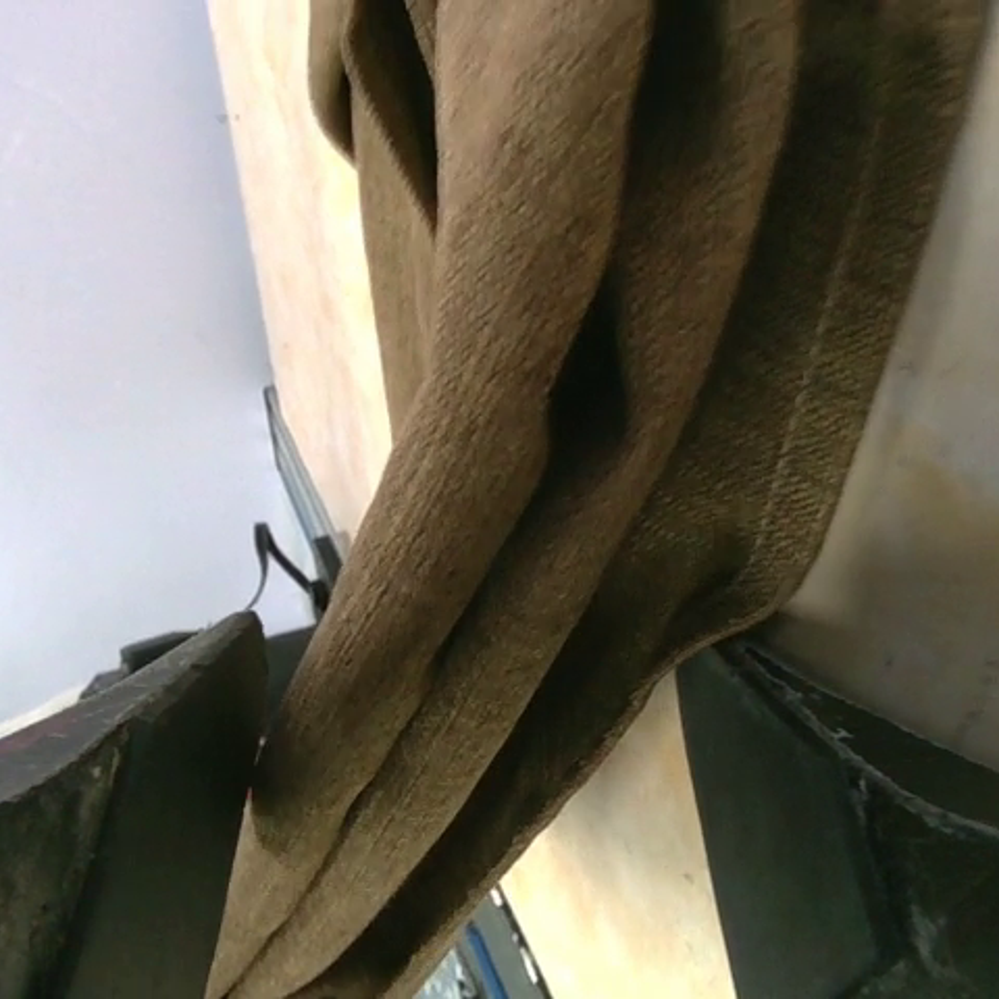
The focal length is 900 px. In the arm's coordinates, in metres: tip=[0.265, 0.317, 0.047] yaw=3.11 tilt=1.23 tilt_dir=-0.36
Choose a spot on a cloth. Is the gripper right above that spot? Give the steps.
Cloth: pixel (652, 167)
Going straight down, the gripper lands at: (656, 586)
Error right in the image ≈ 0.027 m
Error up in the image ≈ 0.077 m
Image right, in the arm's axes = (cos(yaw), sin(yaw)) = (cos(3.11), sin(3.11)) = (-1.000, 0.032)
Image up, in the arm's axes = (-sin(yaw), cos(yaw)) = (-0.032, -1.000)
Move = error right × image right + error up × image up = 0.027 × (-1.000, 0.032) + 0.077 × (-0.032, -1.000) = (-0.029, -0.076) m
Goal = tip + move = (0.265, 0.317) + (-0.029, -0.076) = (0.236, 0.241) m
Distance to move = √((-0.029)² + (-0.076)²) = 0.081 m
Lined up (within 0.02 m)? 0.081 ≥ 0.02, so no
